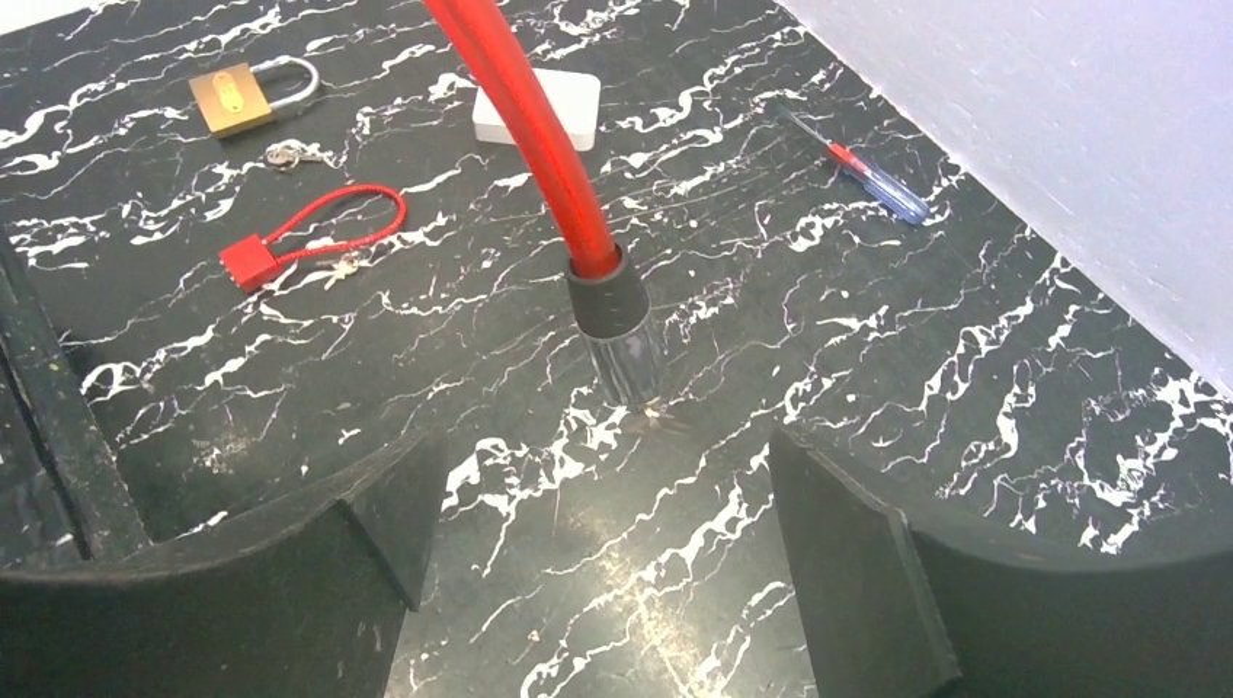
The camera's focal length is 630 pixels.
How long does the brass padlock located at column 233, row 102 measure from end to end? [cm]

I'd guess 10.0 cm.

